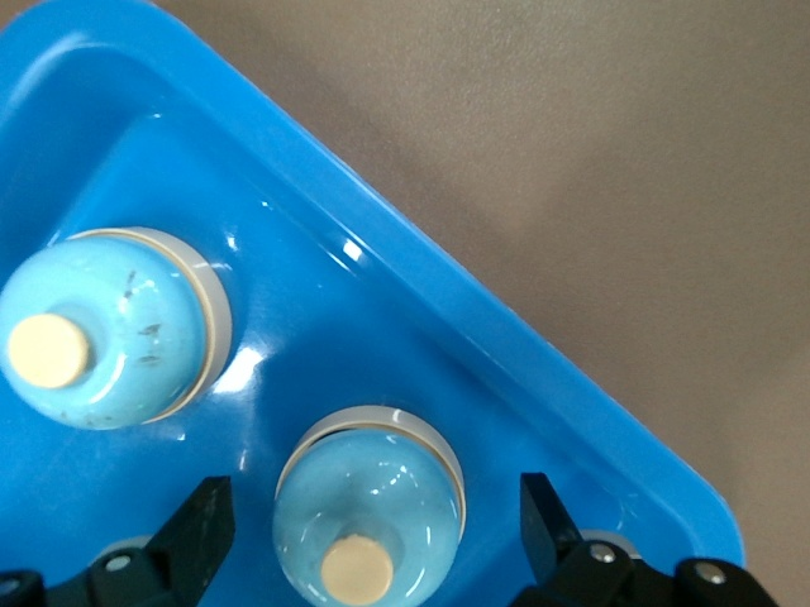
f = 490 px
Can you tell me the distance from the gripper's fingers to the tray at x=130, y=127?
14.1 cm

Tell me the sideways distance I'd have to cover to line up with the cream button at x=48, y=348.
8.2 cm to the left

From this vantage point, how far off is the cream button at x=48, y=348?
12.4 cm

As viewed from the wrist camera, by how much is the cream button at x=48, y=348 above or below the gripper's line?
5.3 cm up

